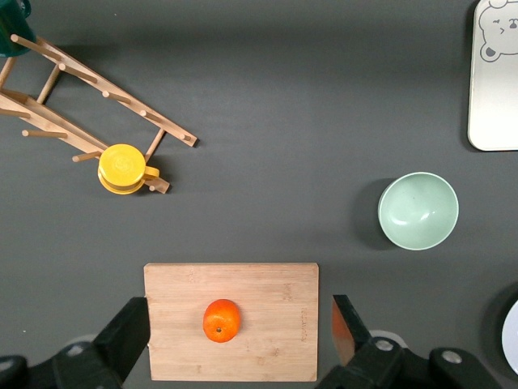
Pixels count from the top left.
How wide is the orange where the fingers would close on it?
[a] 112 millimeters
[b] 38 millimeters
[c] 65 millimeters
[c]
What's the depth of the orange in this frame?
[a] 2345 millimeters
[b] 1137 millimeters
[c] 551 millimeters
[c]
